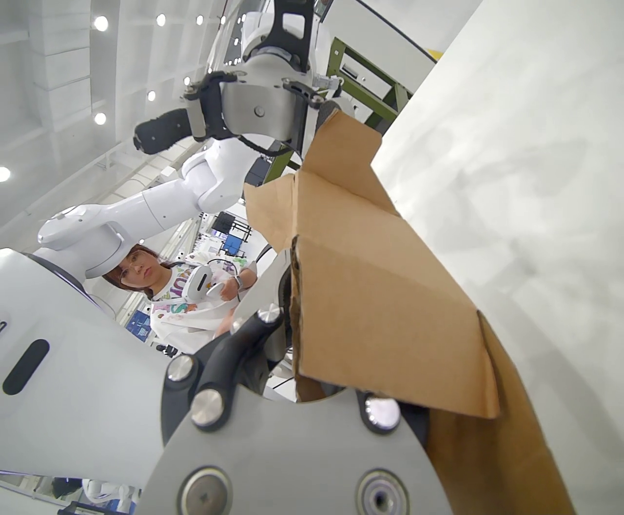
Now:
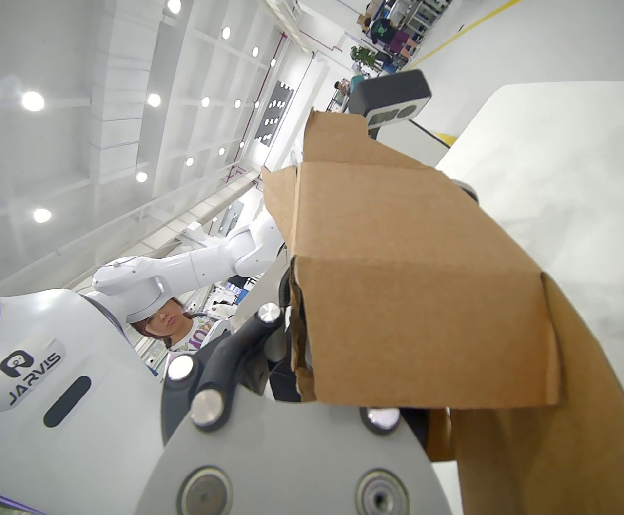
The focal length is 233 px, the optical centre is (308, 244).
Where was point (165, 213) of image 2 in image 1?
[134, 159]
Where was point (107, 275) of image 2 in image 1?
[53, 228]
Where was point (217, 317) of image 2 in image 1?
[196, 264]
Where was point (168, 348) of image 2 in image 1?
[151, 298]
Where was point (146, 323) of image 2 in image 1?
[120, 276]
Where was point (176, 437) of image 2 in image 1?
on the gripper
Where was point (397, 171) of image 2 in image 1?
moved
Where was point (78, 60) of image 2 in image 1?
out of view
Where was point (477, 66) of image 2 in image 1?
out of view
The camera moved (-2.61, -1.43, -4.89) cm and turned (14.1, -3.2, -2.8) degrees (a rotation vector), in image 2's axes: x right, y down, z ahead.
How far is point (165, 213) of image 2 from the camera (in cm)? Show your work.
In image 1: (134, 159)
Lens distortion: too large to triangulate
Estimated depth ≈ 554.5 cm
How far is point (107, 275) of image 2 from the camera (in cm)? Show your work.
In image 1: (53, 228)
Lens distortion: too large to triangulate
Estimated depth ≈ 45.6 cm
